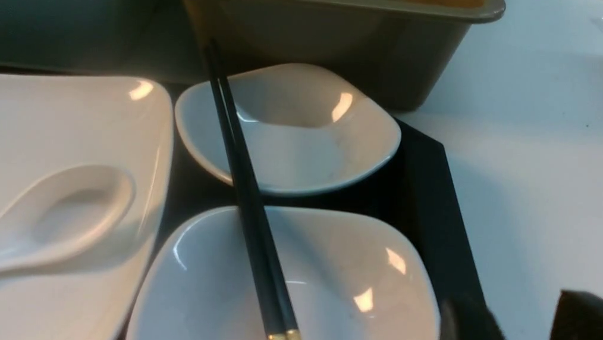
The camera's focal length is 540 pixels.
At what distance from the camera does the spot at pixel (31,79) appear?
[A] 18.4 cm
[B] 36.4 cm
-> [B]
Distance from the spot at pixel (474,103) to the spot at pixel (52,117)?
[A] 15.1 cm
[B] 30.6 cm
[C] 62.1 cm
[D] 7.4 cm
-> [B]
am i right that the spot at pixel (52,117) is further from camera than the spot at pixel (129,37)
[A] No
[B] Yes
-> [A]
